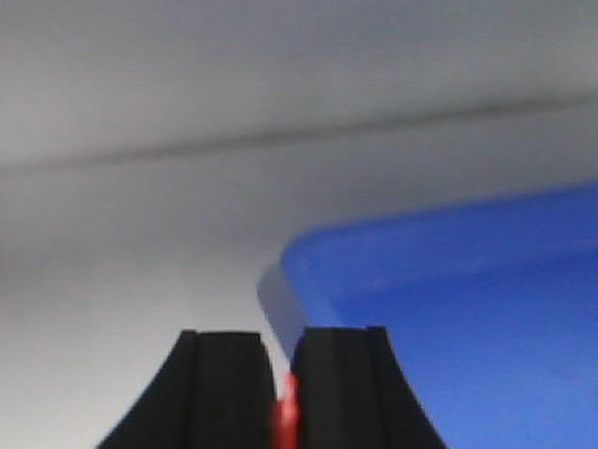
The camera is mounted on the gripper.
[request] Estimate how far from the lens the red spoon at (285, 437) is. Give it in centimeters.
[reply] Looks like 8.9cm.
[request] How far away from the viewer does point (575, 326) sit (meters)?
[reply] Point (575, 326) sits about 0.393m away.
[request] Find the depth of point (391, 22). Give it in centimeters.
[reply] Roughly 58.6cm.
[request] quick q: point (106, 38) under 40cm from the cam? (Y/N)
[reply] N
